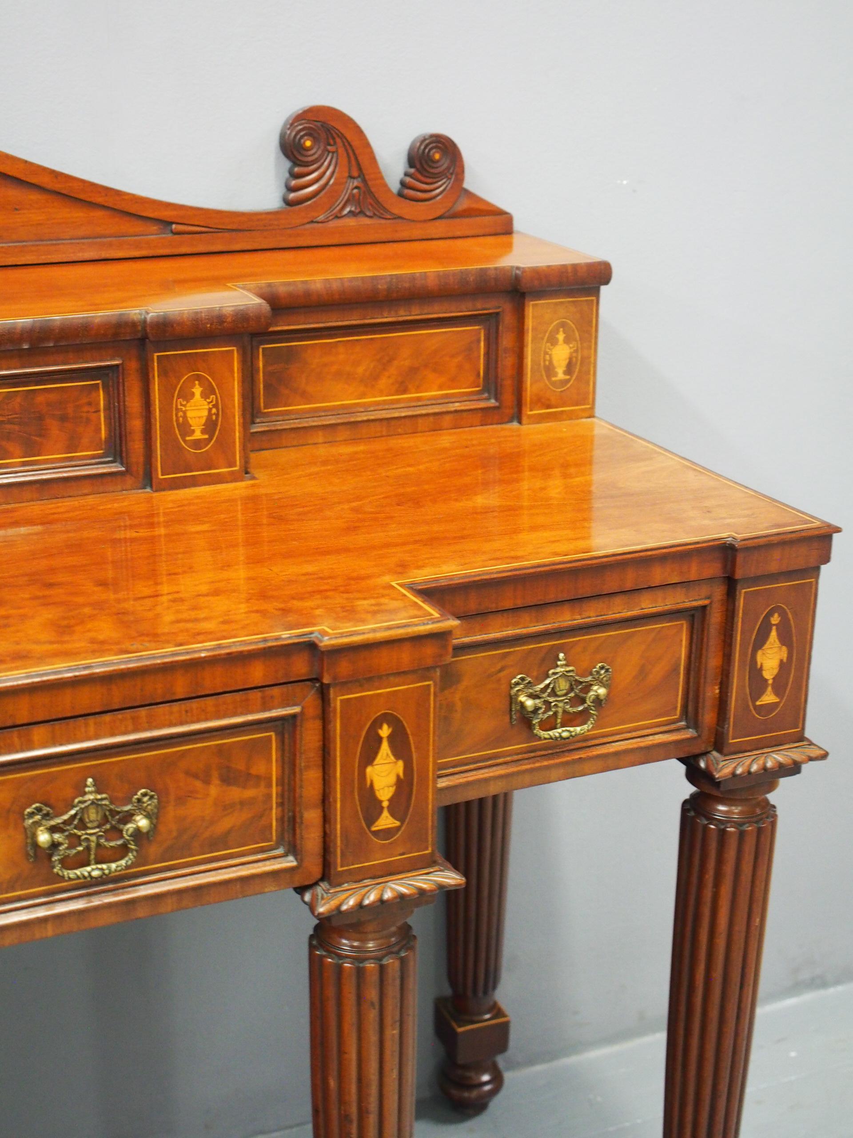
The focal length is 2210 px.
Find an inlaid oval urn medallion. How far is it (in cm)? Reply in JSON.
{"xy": [386, 776], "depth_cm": 171.4}
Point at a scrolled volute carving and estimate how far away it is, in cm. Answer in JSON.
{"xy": [357, 172], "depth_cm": 219.5}
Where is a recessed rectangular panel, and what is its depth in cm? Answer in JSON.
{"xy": [374, 369], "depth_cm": 206.1}
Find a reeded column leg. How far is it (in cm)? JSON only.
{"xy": [474, 954], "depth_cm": 254.4}
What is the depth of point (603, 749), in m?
1.86
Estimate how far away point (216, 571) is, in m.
1.74
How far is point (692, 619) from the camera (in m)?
1.86
